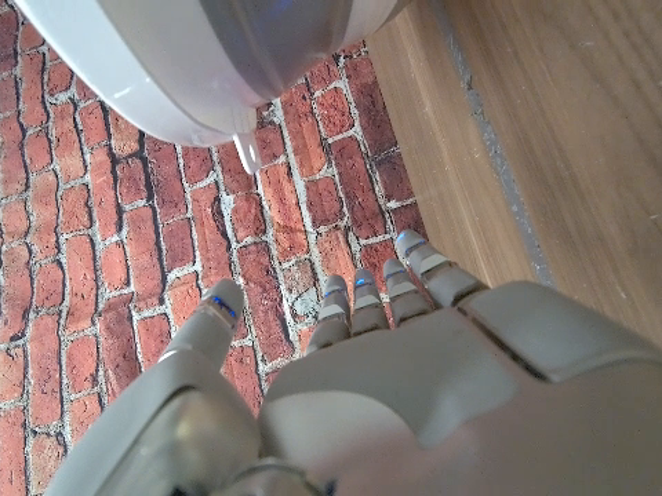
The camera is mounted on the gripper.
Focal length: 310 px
Q: Nearer to camera: the spot at (84, 135), or the spot at (426, 226)?
A: the spot at (426, 226)
Q: Next, the distance between the spot at (348, 183) and the spot at (84, 135).
A: 558 millimetres
Q: Tell me how far into the scene the spot at (232, 83) sits, measured from the camera.
A: 124 millimetres
